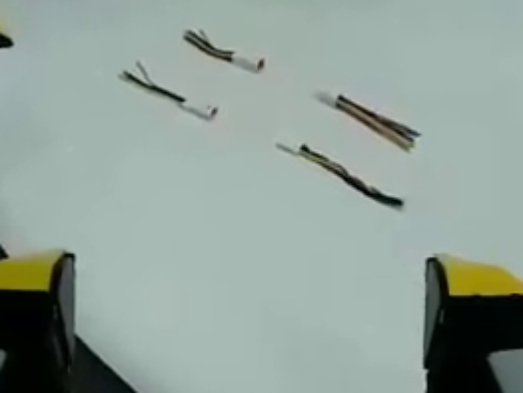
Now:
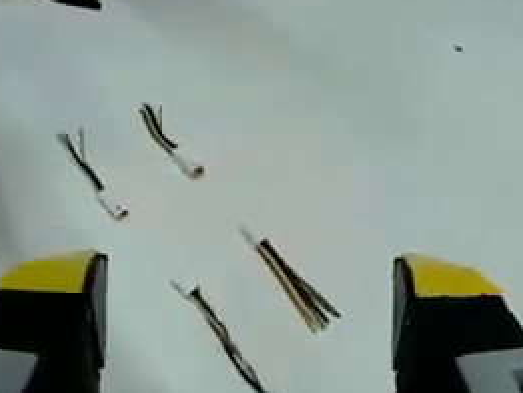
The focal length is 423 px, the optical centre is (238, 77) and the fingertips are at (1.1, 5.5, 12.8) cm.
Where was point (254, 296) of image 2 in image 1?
[351, 138]
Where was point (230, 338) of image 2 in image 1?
[349, 172]
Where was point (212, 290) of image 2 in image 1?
[316, 142]
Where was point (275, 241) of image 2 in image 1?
[345, 94]
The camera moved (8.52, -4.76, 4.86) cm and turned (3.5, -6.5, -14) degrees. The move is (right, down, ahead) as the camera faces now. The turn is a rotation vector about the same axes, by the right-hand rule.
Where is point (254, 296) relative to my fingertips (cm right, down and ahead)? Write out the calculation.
Same point in image 1: (351, 138)
Lens distortion: large, but it mostly cancels out here
Without the rotation = (351, 138) rotated by (-3.5, 6.5, 14) degrees = (383, 200)
Disparity in x = 383 - 254 = 129 px
Pixels from centre = 383 - 238 = 145 px
Depth = (focal length * move right - pixels from centre * move ahead) / disparity = (423 * 8.52 - 145 * 4.86) / 129 = (3603.96 - 704.7) / 129 = 2899.26 / 129 = 22.5 cm
Right of the camera: about 1.0 cm
Down from the camera: about 12.9 cm
Offset = (right, down, depth) - fingertips = (1.0, 12.9, 22.5) - (1.1, 5.5, 12.8) = (-0.1, 7.4, 9.7) cm
Between the fingers? no
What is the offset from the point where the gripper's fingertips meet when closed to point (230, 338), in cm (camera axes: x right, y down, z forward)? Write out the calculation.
Same point in image 1: (349, 172)
Lens distortion: large, but it mostly cancels out here
Without the rotation = (349, 172) rotated by (-3.5, 6.5, 14) degrees = (373, 235)
Disparity in x = 373 - 230 = 143 px
Pixels from centre = 373 - 238 = 135 px
Depth = (focal length * move right - pixels from centre * move ahead) / disparity = (423 * 8.52 - 135 * 4.86) / 143 = (3603.96 - 656.1) / 143 = 2947.86 / 143 = 20.6 cm
Right of the camera: about -0.4 cm
Down from the camera: about 14.7 cm
Offset = (right, down, depth) - fingertips = (-0.4, 14.7, 20.6) - (1.1, 5.5, 12.8) = (-1.5, 9.2, 7.8) cm
Between the fingers? no
